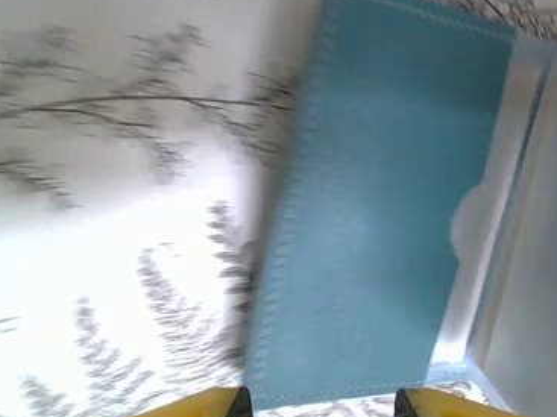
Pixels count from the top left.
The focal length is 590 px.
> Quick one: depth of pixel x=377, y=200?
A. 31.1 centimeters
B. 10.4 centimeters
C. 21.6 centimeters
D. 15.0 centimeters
D
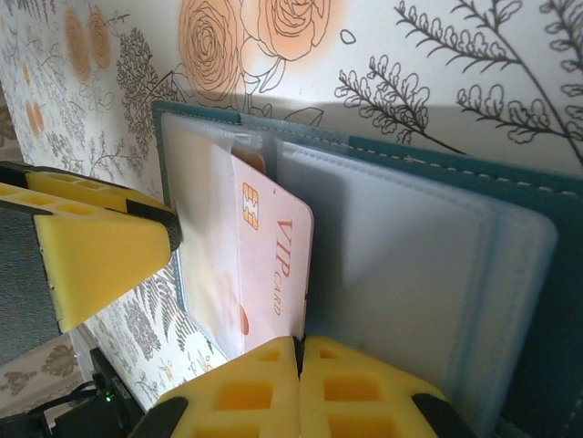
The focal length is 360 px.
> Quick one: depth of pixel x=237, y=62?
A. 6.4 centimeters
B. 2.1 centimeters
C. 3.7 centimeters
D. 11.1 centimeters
D
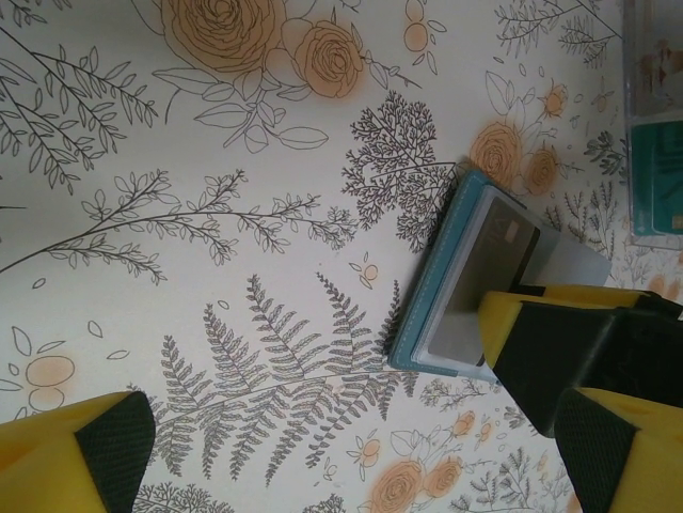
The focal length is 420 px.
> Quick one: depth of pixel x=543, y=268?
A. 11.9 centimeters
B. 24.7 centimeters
B
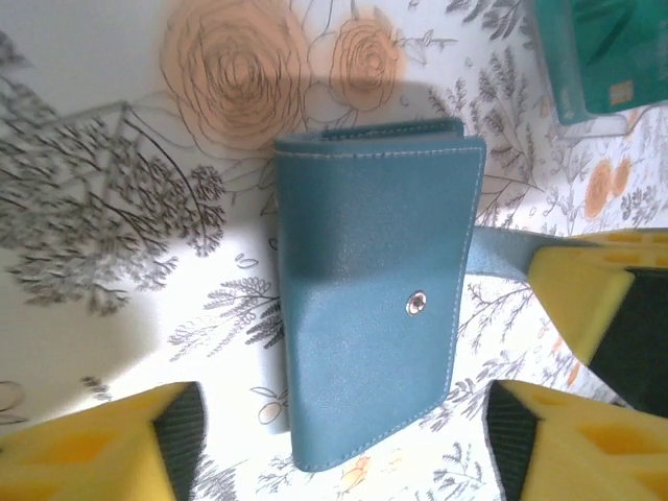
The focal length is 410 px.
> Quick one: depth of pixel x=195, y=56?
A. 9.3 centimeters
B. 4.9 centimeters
A
